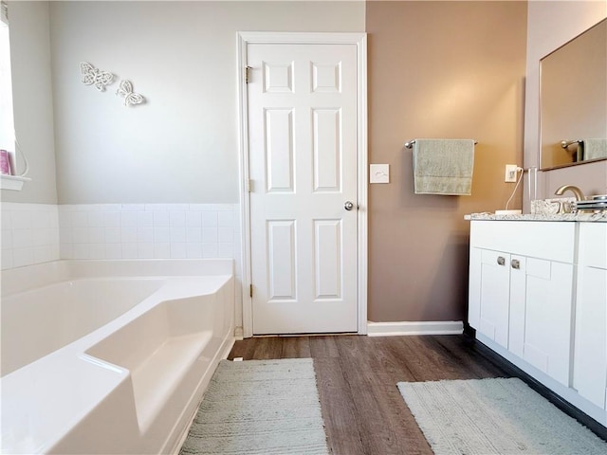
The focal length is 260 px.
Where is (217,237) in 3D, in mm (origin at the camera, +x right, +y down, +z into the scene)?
(-591, 69, 1798)

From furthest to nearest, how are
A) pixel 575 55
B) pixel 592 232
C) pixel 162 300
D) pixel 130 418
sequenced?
pixel 575 55 → pixel 162 300 → pixel 592 232 → pixel 130 418

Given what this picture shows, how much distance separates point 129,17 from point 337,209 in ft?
6.04

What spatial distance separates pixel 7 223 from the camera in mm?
1396

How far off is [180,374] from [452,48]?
2.46m

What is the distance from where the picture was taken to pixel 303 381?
4.33 feet

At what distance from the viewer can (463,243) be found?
1851mm

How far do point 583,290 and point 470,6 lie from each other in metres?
1.90

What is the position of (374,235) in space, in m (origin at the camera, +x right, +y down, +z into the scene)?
(0.50, 0.06, 1.83)

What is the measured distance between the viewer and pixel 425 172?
5.65 ft

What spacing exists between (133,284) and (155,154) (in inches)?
33.7

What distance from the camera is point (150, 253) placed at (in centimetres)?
178

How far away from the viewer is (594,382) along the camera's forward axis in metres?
0.96

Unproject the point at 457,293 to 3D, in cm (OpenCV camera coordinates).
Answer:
(110, 47, 187)

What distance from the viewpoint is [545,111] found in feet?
5.48

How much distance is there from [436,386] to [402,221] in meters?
0.99

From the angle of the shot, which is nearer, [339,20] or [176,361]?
[176,361]

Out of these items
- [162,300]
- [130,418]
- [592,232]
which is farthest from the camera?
[162,300]

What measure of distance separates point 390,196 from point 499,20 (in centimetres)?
140

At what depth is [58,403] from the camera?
55cm

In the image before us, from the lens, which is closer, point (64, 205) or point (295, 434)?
point (295, 434)

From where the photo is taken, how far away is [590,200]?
1226 millimetres

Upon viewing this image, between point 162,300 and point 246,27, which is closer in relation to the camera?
point 162,300
